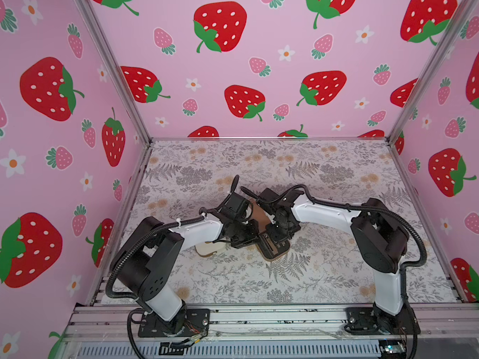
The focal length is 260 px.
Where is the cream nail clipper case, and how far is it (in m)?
(205, 249), 0.874 m
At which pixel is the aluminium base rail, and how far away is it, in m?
(89, 325), 0.761 m
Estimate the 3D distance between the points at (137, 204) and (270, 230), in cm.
54.6
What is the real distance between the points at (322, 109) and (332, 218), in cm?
69.4
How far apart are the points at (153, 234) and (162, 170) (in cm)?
64.5
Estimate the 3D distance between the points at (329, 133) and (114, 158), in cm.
95.2
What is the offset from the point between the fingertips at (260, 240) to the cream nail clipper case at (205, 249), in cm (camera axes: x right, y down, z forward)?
-18.5, 2.0, -2.4
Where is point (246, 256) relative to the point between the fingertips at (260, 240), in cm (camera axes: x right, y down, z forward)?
-4.7, 4.8, -1.7
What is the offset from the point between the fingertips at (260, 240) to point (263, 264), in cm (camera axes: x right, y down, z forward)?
1.1, 6.8, -3.7
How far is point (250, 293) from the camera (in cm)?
80.8
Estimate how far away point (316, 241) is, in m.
0.91
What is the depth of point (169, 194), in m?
1.04
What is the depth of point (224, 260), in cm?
87.1
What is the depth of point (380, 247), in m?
0.50
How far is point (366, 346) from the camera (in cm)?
71.6
